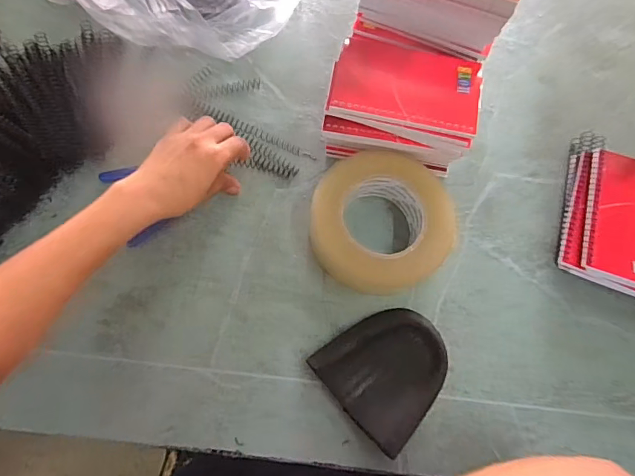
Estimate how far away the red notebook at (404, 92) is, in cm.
40.8
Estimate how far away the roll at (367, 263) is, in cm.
42.4
